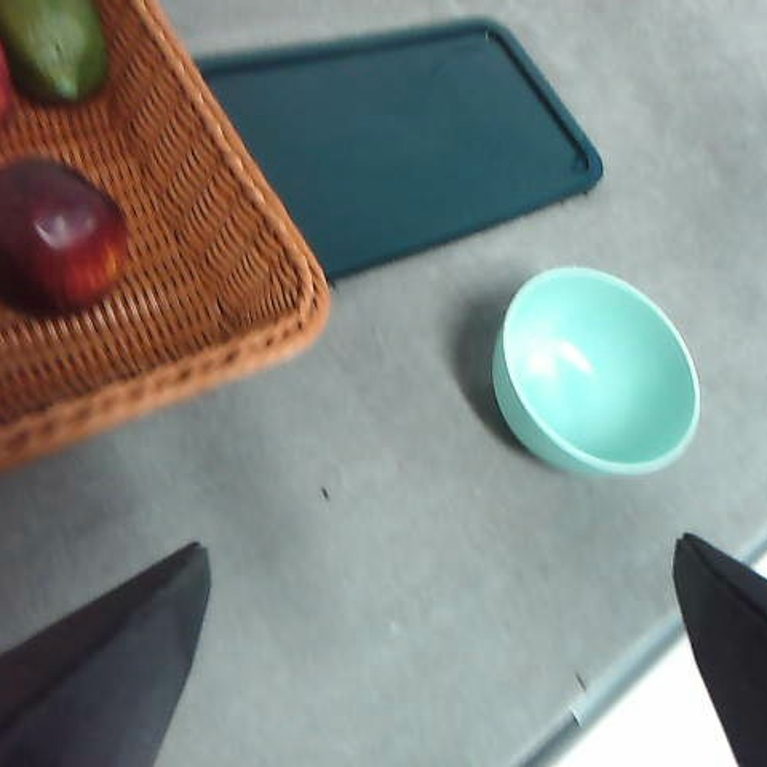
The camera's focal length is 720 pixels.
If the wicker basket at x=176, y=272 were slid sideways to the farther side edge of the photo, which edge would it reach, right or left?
right
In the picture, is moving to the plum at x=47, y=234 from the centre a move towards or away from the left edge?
towards
